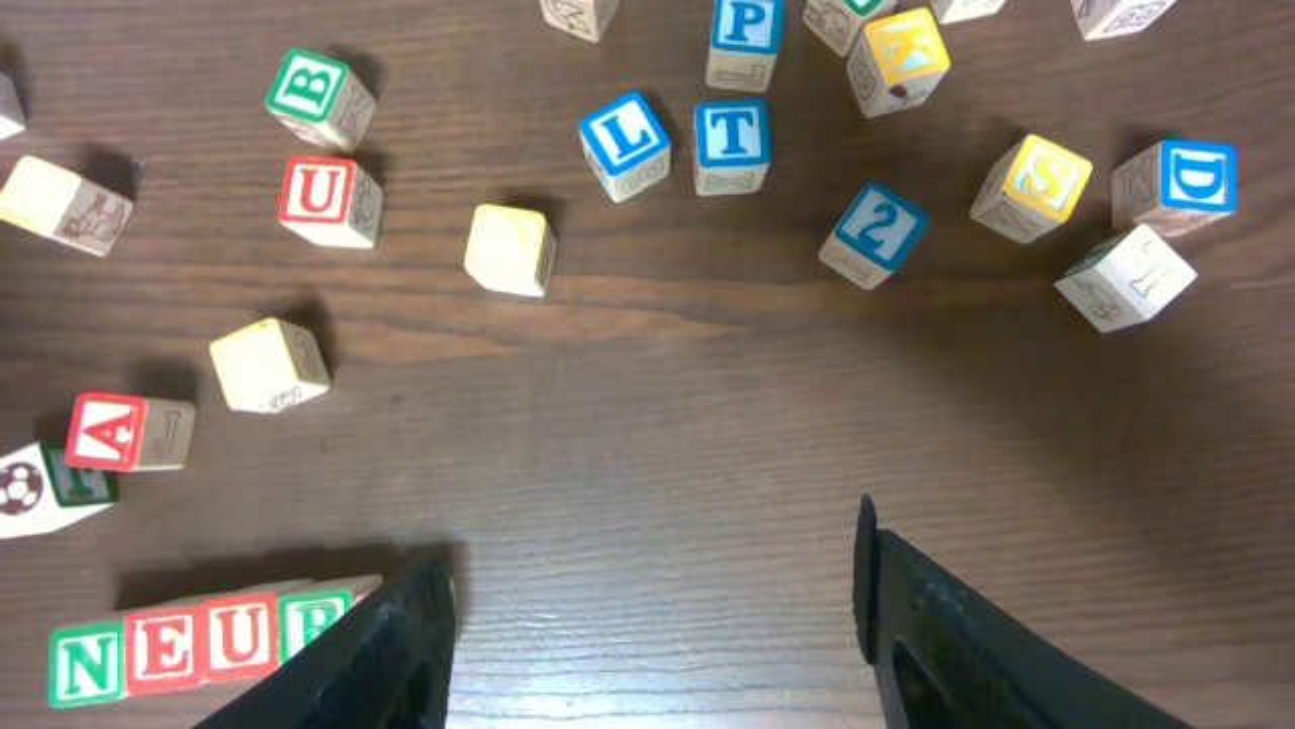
narrower than 1 centimeter, the blue-faced cube near <622, 134>?
=> No
